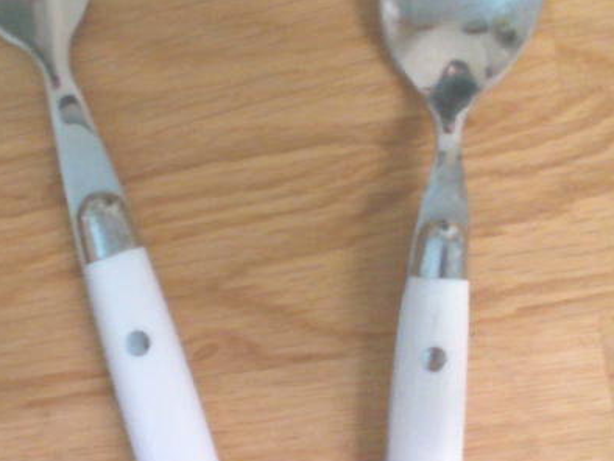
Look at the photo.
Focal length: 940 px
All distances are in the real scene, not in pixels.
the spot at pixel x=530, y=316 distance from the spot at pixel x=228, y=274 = 6.6 centimetres.
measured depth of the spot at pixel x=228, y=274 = 20.4 centimetres.
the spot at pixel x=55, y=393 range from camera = 20.0 centimetres.
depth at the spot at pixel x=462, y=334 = 19.3 centimetres.
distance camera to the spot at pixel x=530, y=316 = 20.9 centimetres.
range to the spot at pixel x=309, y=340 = 20.5 centimetres.
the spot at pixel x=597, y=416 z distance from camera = 20.8 centimetres.
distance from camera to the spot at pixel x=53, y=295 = 20.1 centimetres.
